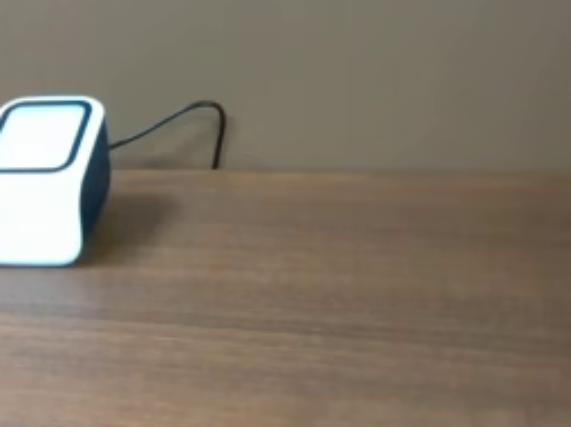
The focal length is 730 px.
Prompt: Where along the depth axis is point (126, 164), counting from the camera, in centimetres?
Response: 64.8 centimetres

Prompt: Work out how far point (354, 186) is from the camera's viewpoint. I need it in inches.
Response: 23.5 inches

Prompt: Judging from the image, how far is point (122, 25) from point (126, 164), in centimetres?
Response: 12.6 centimetres

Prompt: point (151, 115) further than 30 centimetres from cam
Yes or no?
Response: yes

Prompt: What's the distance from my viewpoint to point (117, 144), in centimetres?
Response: 63.4 centimetres

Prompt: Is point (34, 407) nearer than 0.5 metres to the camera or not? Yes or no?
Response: yes

